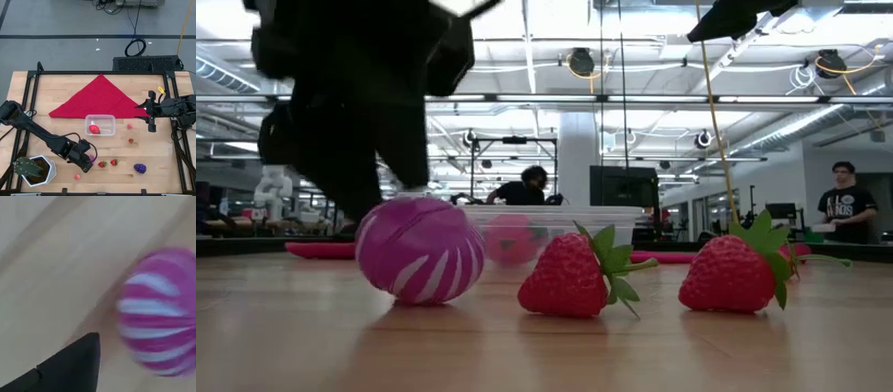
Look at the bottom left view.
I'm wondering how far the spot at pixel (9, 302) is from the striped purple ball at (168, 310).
Close to 7.1 cm.
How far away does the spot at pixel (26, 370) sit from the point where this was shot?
Close to 13.2 cm.
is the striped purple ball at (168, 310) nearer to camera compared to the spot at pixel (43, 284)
Yep
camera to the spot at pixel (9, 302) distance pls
Estimated at 12.9 cm.
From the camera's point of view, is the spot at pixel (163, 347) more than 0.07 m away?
Yep
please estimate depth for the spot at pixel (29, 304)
I'd estimate 13.1 cm.
